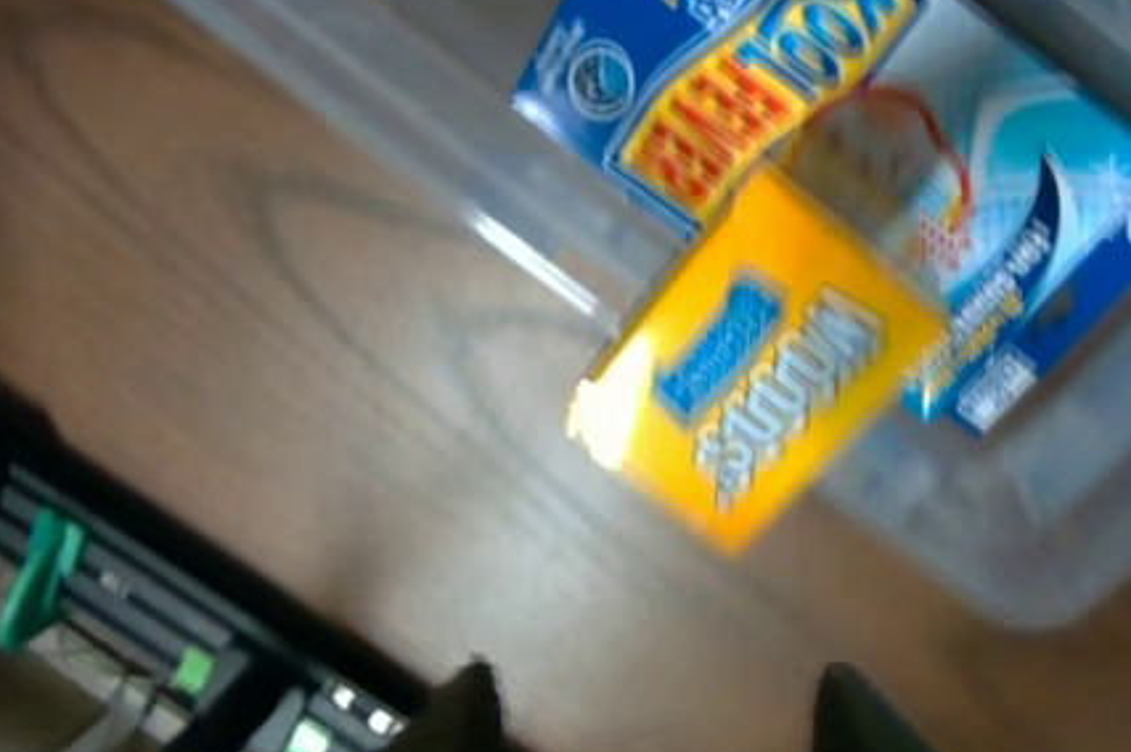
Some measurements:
(1) Suppose the photo fades out column by column, beginning on the right. Is the yellow box seen at x=766, y=353 gone before the middle of the picture?
A) yes
B) no
Solution: A) yes
(2) Which way should the gripper drift, left or right, to bump into the yellow box seen at x=766, y=353?
A) right
B) left
Solution: A) right
